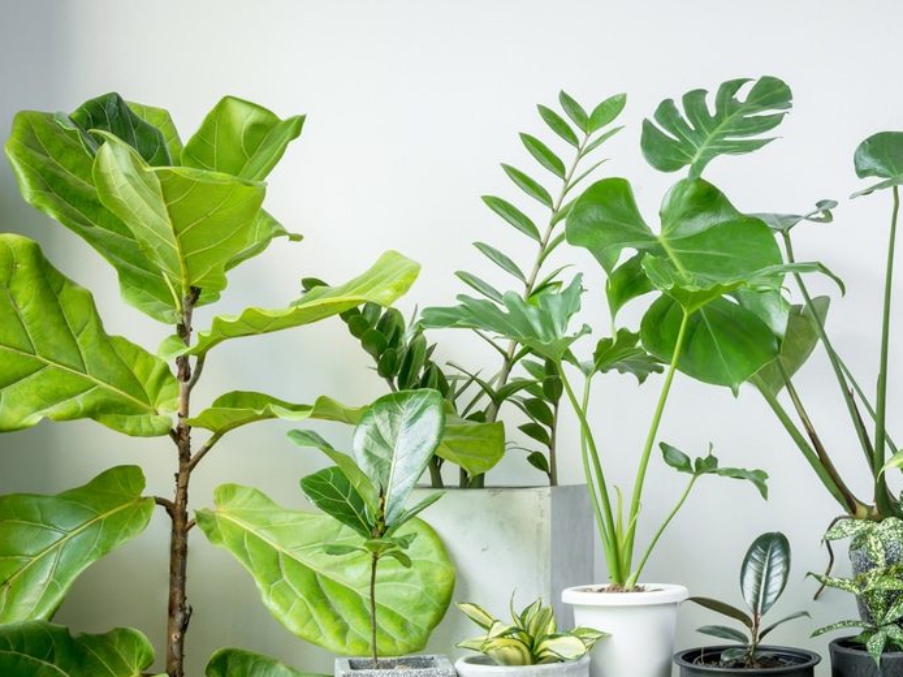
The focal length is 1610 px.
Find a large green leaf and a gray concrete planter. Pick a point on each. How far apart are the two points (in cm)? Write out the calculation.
Large green leaf: pixel (327, 576), depth ≈ 159.9 cm
Gray concrete planter: pixel (512, 551), depth ≈ 166.8 cm
Gap across the image ≈ 18.0 cm
Depth gap = 166.8 - 159.9 = 6.9 cm
Total distance = sqrt(gap across the image^2 + depth gap^2) = sqrt(18.0^2 + 6.9^2) = 19.3 cm
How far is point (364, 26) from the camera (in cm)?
193.5
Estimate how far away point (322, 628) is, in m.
1.574
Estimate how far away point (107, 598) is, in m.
1.808
